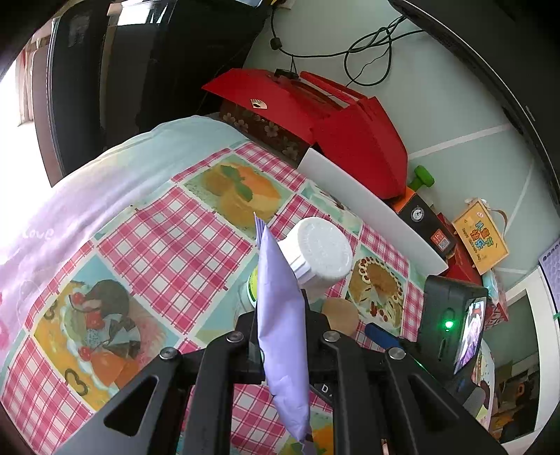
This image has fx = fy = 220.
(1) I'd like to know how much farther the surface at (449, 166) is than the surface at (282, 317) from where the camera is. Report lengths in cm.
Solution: 41.0
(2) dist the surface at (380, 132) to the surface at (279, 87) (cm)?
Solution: 26.5
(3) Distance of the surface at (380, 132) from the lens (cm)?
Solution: 39.6
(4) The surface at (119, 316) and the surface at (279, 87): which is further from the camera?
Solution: surface at (279, 87)
